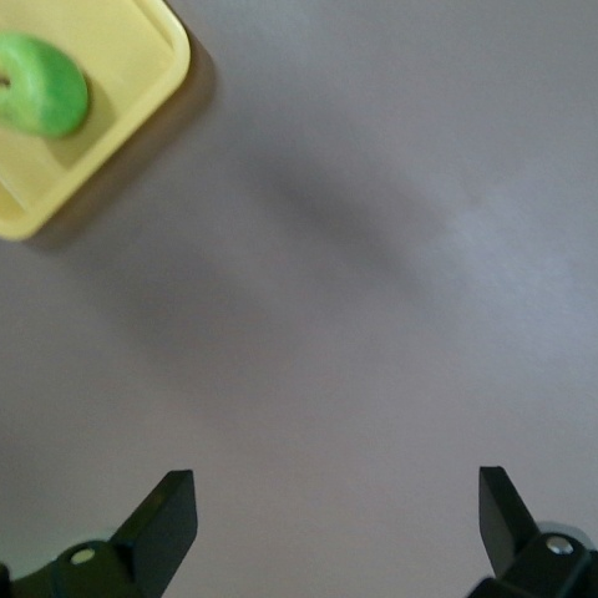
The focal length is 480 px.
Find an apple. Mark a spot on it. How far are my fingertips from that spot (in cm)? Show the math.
Where the fingertips would meet: pixel (337, 476), depth ≈ 16.4 cm
Apple: pixel (26, 85), depth ≈ 37.8 cm
Ahead = object depth - fingertip depth = 37.8 - 16.4 = 21.4 cm
Right of the fingertips ≈ -26.0 cm
Down from the fingertips ≈ -23.0 cm
Total distance = √(ahead² + right² + down²) = √(21.4² + (-26.0)² + (-23.0)²) = 40.8 cm
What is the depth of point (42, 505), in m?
0.53
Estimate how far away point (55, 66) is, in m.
0.39
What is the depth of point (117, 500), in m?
0.52
